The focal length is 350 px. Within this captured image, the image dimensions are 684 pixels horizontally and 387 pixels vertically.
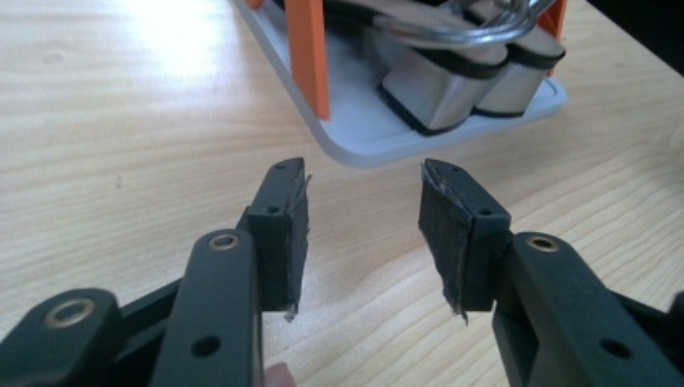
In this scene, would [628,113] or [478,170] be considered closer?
[478,170]

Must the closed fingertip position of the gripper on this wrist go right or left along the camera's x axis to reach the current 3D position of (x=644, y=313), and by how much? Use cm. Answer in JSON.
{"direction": "right", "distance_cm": 4.3}

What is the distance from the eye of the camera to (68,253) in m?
0.14

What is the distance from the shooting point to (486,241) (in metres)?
0.08

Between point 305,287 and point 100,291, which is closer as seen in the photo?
point 100,291

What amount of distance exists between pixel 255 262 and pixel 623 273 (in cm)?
24.4

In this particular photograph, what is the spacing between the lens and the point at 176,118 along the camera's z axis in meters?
0.19

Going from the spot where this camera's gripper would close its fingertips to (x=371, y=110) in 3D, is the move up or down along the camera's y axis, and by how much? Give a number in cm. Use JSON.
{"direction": "up", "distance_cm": 5.4}

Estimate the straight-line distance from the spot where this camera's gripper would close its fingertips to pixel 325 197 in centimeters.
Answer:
7.5

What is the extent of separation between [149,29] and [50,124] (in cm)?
9.0

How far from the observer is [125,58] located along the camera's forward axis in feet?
0.65

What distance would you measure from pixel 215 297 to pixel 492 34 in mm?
159

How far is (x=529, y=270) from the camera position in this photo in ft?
0.21

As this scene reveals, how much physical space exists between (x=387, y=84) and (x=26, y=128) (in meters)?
0.19

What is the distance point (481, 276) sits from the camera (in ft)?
0.27

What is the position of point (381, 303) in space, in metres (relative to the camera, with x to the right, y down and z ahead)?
(0.018, 0.051, 0.161)

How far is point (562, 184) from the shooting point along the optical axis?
9.78 inches

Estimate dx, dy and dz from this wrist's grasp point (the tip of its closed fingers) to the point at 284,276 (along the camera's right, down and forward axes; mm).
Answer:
(-23, 18, -29)

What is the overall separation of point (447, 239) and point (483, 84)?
0.14 metres

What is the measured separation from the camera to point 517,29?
15.8 centimetres

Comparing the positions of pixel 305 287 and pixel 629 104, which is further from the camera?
pixel 629 104

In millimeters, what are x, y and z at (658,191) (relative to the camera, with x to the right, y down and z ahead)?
(256, -2, 280)

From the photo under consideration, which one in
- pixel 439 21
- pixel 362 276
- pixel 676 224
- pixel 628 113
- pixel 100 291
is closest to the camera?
pixel 100 291

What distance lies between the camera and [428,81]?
0.20m

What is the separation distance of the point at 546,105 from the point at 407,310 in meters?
0.22

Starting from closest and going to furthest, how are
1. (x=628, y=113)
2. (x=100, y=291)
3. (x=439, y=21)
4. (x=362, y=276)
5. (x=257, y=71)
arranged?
(x=100, y=291), (x=362, y=276), (x=439, y=21), (x=257, y=71), (x=628, y=113)

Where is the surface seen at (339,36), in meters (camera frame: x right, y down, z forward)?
(-0.002, -0.117, 0.258)
